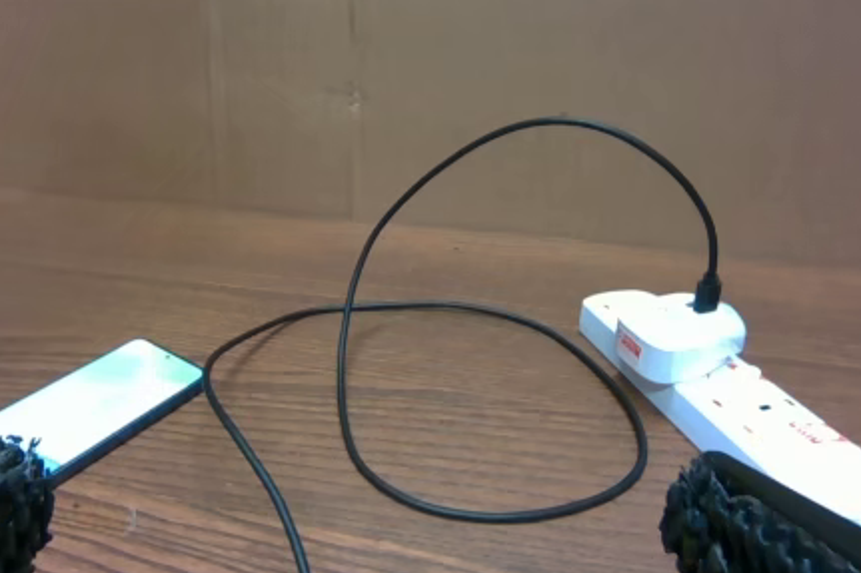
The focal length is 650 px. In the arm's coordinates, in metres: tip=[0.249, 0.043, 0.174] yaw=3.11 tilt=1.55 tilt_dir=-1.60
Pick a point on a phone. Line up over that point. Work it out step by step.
Phone: at (120, 394)
Going straight down, the gripper lands: below the picture
Offset right in the picture ≈ -0.154 m
Offset up in the picture ≈ 0.242 m
Picture right, in the arm's axes = (cos(yaw), sin(yaw)) = (cos(3.11), sin(3.11)) = (-1.000, 0.032)
Picture up, in the arm's axes = (-sin(yaw), cos(yaw)) = (-0.032, -1.000)
Move = offset right · picture right + offset up · picture up = -0.154 · (-1.000, 0.032) + 0.242 · (-0.032, -1.000) = (0.146, -0.247) m
Target = tip + move = (0.249, 0.043) + (0.146, -0.247) = (0.395, -0.204) m
Distance to move = √(0.146² + (-0.247)²) = 0.287 m
Lined up to begin with (within 0.02 m)? 0.287 ≥ 0.02, so no
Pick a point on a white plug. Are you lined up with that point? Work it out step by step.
White plug: at (670, 346)
Going straight down, the gripper lands: below the picture
Offset right in the picture ≈ 0.168 m
Offset up in the picture ≈ 0.235 m
Picture right, in the arm's axes = (cos(yaw), sin(yaw)) = (cos(3.11), sin(3.11)) = (-1.000, 0.032)
Picture up, in the arm's axes = (-sin(yaw), cos(yaw)) = (-0.032, -1.000)
Move = offset right · picture right + offset up · picture up = 0.168 · (-1.000, 0.032) + 0.235 · (-0.032, -1.000) = (-0.176, -0.230) m
Target = tip + move = (0.249, 0.043) + (-0.176, -0.230) = (0.073, -0.187) m
Distance to move = √((-0.176)² + (-0.230)²) = 0.290 m
Lined up (within 0.02 m)? 0.290 ≥ 0.02, so no
